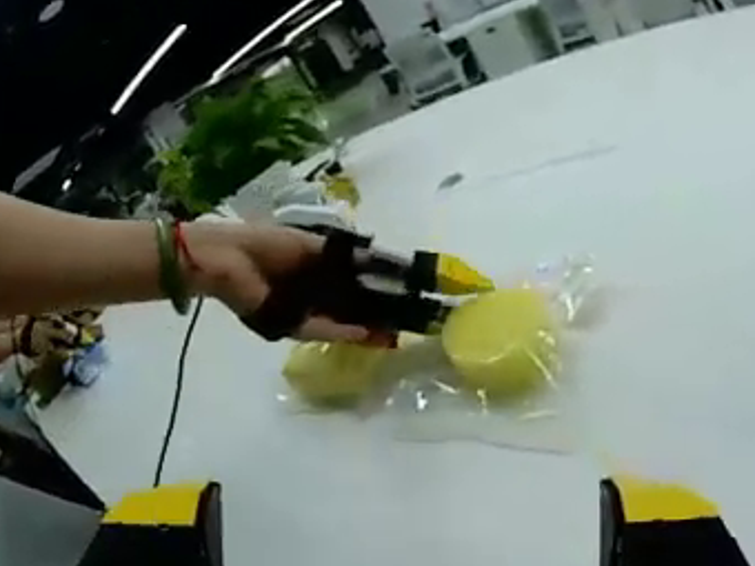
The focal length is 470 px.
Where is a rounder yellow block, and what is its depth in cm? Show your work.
Pixel: (502, 334)
Edge pixels: (443, 342), (556, 342)
Size in the image = 556 - 443 = 113 px
Physical size: about 8.1 cm
Distance = focal length * physical size / size in the image = 470 * 8.1 / 113 = 33.7 cm
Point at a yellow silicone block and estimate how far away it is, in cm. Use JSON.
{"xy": [329, 376], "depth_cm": 39.4}
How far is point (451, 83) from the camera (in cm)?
333.1
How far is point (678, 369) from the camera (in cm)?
25.1
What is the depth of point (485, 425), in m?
0.303
